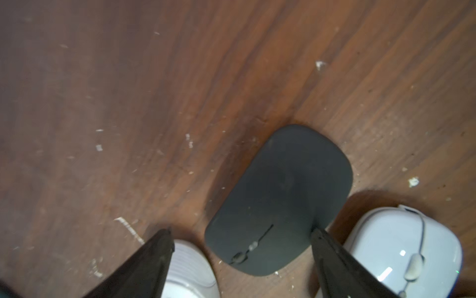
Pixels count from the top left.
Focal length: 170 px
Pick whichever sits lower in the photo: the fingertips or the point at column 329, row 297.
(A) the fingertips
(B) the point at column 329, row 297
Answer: (B)
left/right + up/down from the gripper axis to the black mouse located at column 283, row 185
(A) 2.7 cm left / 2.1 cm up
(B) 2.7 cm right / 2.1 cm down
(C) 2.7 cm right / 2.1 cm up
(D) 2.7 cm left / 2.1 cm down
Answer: (C)
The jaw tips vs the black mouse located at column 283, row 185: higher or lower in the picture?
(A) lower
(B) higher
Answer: (A)
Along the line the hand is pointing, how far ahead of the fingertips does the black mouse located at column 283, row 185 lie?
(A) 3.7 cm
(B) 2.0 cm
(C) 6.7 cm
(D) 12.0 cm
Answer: (B)
